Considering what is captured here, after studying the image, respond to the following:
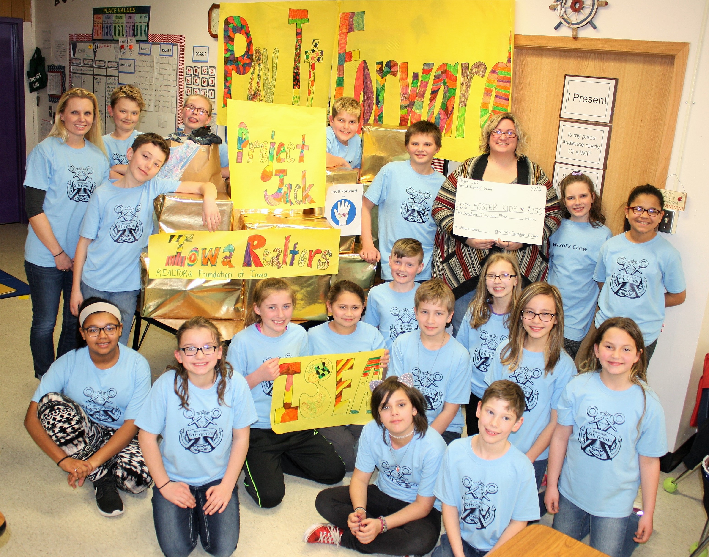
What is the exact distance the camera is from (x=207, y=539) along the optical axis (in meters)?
2.37

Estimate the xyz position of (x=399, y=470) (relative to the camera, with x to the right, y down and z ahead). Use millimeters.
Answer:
(172, 736, 2379)

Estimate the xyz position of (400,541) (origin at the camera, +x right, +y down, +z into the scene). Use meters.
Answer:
(0.17, 0.98, 2.32)

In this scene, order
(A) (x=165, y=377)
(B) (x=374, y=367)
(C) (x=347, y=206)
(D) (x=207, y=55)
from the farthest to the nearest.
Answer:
(D) (x=207, y=55), (C) (x=347, y=206), (B) (x=374, y=367), (A) (x=165, y=377)

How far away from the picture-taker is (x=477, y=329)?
2.81 m

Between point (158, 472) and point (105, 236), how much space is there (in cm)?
123

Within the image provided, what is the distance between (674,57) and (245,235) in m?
2.26

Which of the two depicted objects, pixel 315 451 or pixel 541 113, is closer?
pixel 315 451

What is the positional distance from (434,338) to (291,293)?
684 millimetres

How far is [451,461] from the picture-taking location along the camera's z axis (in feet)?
7.09

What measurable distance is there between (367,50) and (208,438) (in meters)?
2.85

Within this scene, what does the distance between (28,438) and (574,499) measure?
2.53 meters

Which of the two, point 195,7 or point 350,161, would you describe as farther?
point 195,7

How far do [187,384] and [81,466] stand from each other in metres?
0.60

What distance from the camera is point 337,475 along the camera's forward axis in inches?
112

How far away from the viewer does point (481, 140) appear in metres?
3.23

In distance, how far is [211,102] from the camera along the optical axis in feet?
14.0

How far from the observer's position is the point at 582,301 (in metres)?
3.14

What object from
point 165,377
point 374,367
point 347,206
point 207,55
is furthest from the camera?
point 207,55

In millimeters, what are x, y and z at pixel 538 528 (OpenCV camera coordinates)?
(540, 732, 1821)

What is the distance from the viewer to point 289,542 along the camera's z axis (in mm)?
2482

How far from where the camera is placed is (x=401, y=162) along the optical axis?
3.32 m

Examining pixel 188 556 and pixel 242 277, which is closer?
pixel 188 556
